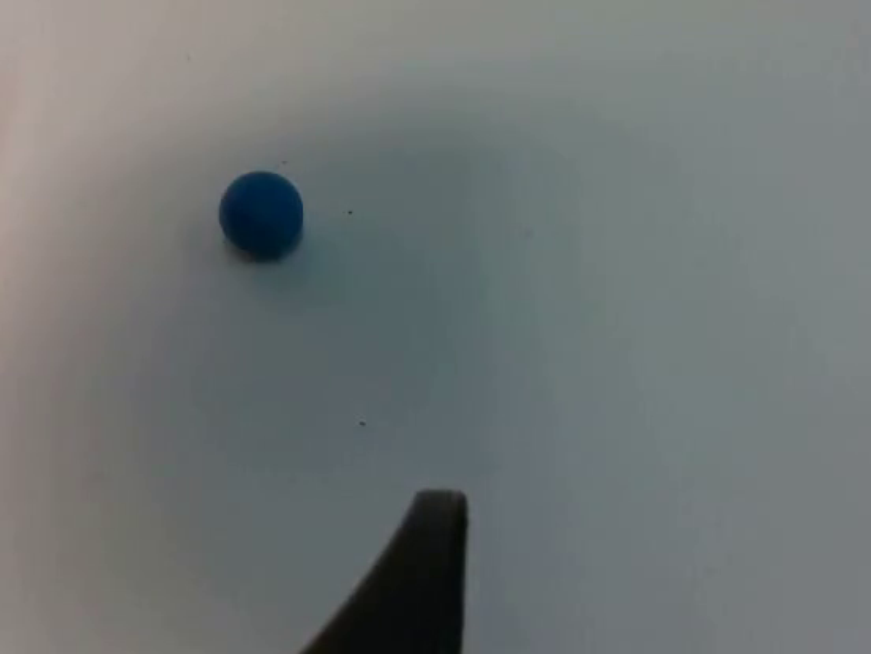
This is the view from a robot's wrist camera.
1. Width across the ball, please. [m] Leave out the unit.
0.042
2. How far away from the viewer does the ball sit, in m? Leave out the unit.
0.485
